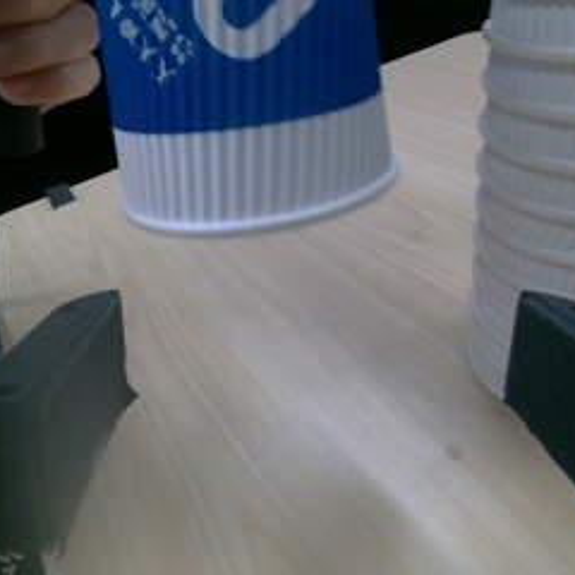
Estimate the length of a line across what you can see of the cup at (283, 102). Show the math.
Real span ~ 6.1 cm
Edge pixels: (114, 125), (380, 90)
Span in the image = sqrt((380 - 114)**2 + (125 - 90)**2) = 268 px
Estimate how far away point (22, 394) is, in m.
0.066
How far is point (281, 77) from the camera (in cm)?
10.4
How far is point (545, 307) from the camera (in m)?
0.086
